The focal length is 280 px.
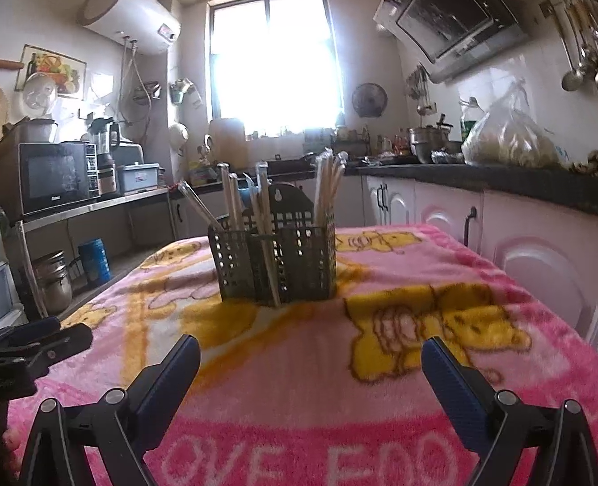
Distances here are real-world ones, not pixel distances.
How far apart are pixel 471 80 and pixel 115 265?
2174 millimetres

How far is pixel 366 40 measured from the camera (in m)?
1.880

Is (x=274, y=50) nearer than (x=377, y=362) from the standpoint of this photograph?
No

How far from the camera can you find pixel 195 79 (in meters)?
1.985

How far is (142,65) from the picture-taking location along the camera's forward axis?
1.621m

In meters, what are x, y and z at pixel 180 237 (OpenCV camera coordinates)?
(-0.800, -0.046, 1.738)

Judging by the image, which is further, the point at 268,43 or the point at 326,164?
the point at 268,43

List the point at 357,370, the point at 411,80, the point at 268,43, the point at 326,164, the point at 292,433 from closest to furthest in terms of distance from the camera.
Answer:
1. the point at 292,433
2. the point at 357,370
3. the point at 326,164
4. the point at 411,80
5. the point at 268,43

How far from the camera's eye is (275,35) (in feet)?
6.530

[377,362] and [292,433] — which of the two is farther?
[377,362]

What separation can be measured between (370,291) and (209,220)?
0.826 feet

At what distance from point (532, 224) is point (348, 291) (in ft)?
1.069

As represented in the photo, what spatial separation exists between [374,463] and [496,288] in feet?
0.957

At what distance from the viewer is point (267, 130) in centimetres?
219.1

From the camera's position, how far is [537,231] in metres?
0.309

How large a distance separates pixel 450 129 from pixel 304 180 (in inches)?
35.96

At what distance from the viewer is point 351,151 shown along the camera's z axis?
2052 mm

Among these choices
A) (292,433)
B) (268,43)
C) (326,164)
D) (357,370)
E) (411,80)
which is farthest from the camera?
(268,43)

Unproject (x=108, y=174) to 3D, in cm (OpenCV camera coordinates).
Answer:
(-93.7, -35.5, 108.1)

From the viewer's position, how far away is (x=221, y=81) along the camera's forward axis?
211.4 centimetres

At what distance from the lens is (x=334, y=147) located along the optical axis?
208.5 centimetres

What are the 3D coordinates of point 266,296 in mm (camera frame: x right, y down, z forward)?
(-47, 76, 386)

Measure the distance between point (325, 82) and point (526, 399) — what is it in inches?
96.96
